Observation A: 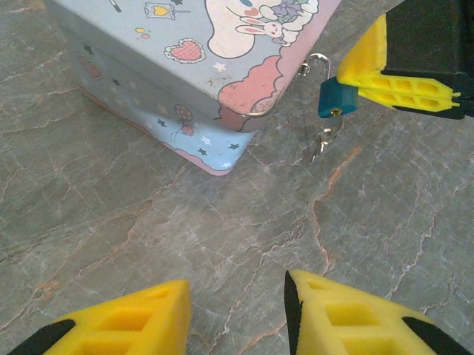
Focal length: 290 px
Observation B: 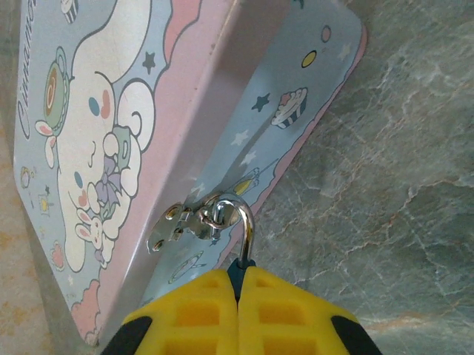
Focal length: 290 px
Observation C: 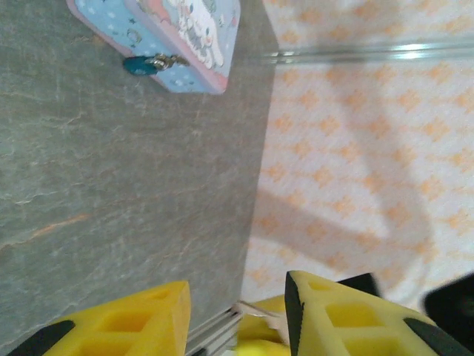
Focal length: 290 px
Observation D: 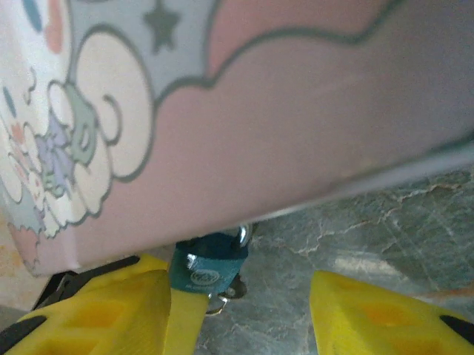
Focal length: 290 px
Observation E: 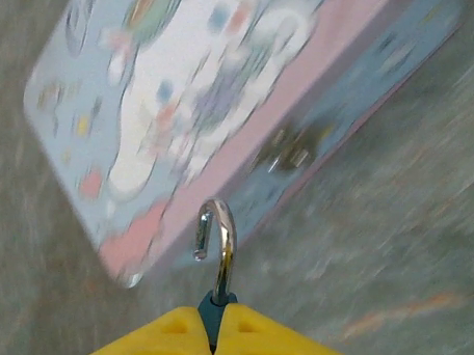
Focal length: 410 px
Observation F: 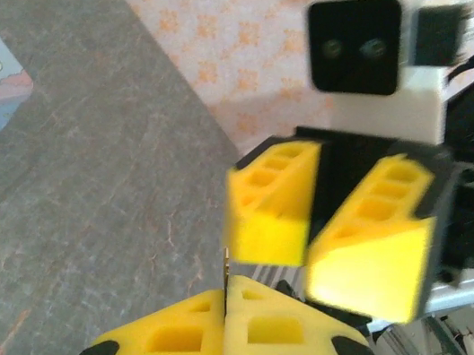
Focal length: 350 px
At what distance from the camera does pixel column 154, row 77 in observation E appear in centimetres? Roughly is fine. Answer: 16 cm
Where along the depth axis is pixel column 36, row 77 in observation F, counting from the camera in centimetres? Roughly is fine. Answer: 44 cm
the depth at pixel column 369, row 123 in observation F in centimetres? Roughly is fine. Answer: 17 cm
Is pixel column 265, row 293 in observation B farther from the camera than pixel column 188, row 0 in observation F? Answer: No
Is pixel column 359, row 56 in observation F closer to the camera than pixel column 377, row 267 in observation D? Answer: No
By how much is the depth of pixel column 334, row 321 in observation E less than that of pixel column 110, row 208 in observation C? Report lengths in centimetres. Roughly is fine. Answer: 11 cm
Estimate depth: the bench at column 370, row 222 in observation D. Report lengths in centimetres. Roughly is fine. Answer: 10 cm
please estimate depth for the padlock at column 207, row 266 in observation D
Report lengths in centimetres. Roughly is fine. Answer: 10 cm
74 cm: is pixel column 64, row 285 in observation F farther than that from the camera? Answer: No
